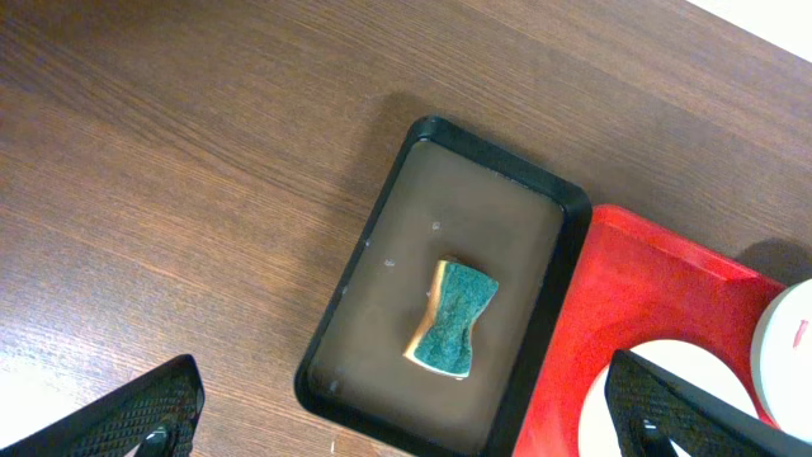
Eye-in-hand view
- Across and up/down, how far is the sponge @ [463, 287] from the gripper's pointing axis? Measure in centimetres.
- 5.0 cm to the right; 13.4 cm down
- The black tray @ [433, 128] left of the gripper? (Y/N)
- N
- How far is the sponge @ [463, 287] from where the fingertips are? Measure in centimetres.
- 27.4 cm
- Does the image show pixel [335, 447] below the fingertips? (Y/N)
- Y
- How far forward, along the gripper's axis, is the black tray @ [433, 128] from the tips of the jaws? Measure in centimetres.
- 32.3 cm
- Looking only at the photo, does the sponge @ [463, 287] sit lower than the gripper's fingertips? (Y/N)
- N
